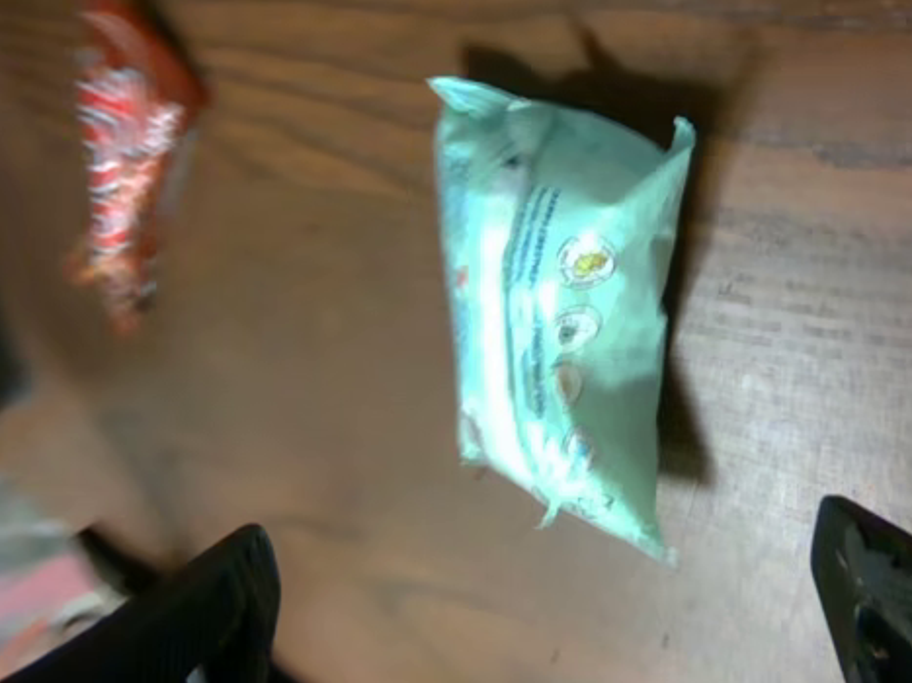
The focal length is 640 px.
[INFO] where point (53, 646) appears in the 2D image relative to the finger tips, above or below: Below
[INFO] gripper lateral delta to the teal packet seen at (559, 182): Right by 0.3 in
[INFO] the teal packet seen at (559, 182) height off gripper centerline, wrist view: Up by 1.7 in
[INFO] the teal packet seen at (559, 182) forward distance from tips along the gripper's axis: 2.7 in
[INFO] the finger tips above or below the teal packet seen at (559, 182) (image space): Below
